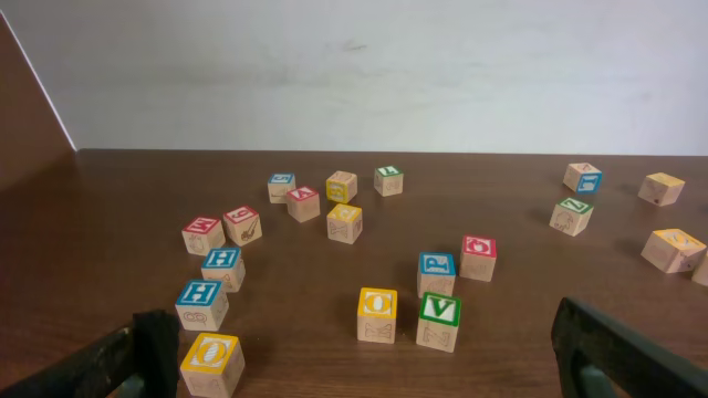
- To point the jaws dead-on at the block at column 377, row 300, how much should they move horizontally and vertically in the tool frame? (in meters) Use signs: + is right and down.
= [+0.019, +0.129]
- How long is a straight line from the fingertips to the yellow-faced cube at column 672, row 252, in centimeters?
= 39.7
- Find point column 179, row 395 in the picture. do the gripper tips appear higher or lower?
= higher
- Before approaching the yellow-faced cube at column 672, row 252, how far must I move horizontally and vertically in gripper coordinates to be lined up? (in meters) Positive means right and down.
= [+0.308, +0.126]
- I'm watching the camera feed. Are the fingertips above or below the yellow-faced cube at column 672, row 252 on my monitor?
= below
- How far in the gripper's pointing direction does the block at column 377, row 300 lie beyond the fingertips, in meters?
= 0.154
